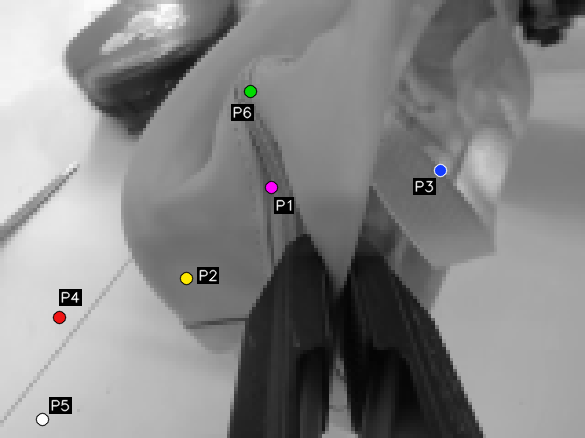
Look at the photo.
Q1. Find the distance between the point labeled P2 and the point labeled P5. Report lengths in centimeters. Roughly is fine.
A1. roughly 18 cm

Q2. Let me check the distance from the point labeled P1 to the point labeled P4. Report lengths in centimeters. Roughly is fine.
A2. roughly 24 cm

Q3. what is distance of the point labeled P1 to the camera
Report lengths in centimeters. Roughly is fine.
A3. roughly 10 cm

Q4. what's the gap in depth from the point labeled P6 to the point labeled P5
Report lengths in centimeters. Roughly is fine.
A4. roughly 12 cm

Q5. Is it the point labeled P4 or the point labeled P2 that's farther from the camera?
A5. the point labeled P4

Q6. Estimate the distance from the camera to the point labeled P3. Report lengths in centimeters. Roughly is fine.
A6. roughly 12 cm

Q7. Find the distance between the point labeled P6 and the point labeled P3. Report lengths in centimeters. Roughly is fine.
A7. roughly 7 cm

